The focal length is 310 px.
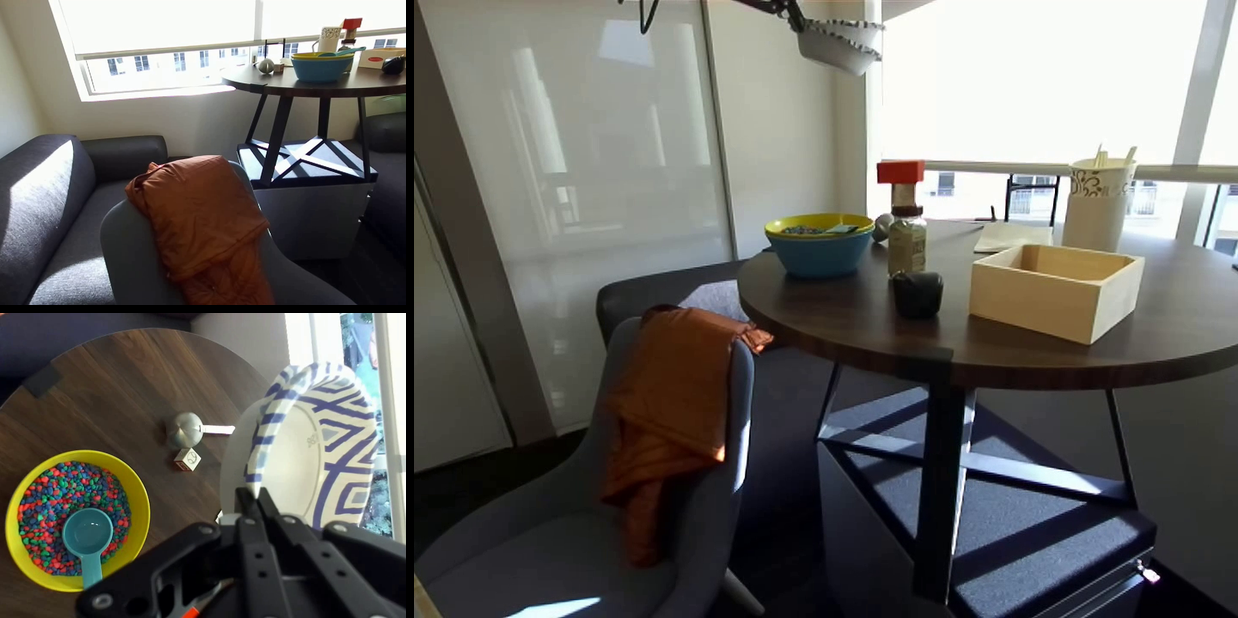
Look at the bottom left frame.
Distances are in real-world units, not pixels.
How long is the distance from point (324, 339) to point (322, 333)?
2.2 centimetres

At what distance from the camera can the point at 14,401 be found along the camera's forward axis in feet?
1.323

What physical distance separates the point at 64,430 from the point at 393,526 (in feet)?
3.198

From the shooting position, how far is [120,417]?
1.620ft

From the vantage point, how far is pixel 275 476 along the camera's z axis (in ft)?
0.728

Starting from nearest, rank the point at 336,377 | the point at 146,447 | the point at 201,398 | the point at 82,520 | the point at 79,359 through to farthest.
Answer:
1. the point at 336,377
2. the point at 82,520
3. the point at 79,359
4. the point at 146,447
5. the point at 201,398

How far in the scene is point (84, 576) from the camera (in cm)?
38.4

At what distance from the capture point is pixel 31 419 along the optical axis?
41.5 cm

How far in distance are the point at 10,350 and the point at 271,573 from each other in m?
1.248

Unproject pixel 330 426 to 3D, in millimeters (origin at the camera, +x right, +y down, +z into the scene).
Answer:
(92, -28, 227)

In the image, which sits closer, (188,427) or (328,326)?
(188,427)

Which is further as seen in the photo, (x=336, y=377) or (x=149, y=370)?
(x=149, y=370)

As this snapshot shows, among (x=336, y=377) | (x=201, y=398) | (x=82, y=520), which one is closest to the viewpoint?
(x=336, y=377)

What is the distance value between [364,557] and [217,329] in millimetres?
1362

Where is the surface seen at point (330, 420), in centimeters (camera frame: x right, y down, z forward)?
(9.2, -3.2, 22.5)

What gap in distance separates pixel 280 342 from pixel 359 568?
1107 millimetres

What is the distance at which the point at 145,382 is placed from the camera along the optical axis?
20.56 inches

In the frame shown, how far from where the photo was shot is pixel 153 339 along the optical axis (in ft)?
1.754

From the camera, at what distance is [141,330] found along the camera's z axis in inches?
20.47

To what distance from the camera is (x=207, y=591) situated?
0.119m

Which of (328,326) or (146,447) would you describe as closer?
(146,447)

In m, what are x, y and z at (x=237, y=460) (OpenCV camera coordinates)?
(0.020, -0.003, 0.178)

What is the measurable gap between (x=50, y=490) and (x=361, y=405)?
337 mm
